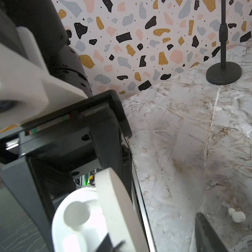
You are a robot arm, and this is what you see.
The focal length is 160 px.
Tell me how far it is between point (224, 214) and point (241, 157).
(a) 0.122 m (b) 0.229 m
(a) 0.122 m
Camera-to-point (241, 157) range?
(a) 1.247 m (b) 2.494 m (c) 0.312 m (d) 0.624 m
(c) 0.312 m
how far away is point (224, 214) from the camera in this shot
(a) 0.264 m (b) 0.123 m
(a) 0.264 m
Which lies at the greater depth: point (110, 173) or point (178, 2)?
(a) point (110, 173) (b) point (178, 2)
(b) point (178, 2)
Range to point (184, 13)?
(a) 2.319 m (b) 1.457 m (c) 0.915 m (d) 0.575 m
(d) 0.575 m
